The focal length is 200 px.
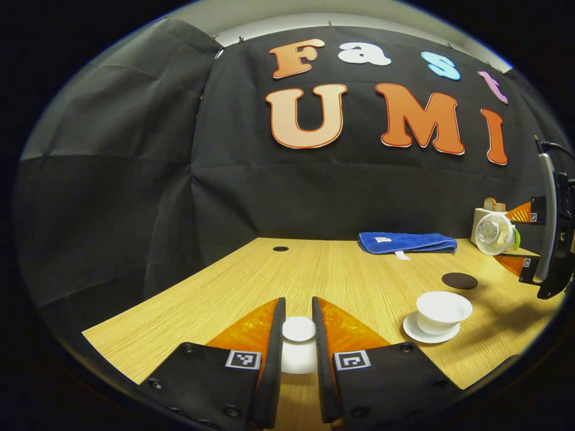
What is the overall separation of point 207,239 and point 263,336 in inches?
27.80

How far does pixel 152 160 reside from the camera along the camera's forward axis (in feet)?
1.543

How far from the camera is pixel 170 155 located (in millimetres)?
540

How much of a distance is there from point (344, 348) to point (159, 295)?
37.2cm

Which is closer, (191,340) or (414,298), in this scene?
(191,340)

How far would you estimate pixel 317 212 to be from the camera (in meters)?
0.704

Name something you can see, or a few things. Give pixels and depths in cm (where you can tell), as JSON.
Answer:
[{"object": "folded blue towel", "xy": [407, 242], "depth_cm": 56.4}, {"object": "wooden tabletop", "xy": [248, 281], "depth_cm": 39.5}, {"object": "dark round coaster", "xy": [459, 280]}, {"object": "white teacup lid", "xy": [298, 329], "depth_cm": 9.5}]

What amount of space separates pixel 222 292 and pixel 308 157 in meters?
0.557

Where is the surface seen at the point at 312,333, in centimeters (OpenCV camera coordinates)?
(1.3, 7.7, 9.0)

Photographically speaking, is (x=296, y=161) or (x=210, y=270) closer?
(x=210, y=270)

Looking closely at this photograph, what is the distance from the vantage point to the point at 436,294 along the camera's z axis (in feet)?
0.639

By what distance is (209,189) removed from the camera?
2.261 feet

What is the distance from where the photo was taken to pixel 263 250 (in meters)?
0.623

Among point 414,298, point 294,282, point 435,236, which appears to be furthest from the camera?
point 435,236

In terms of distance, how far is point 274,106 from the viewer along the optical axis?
630 mm

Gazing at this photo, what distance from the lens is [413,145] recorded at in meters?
0.548

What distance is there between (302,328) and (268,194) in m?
0.653

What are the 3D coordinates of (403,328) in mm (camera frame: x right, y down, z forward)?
(172, 194, 201)
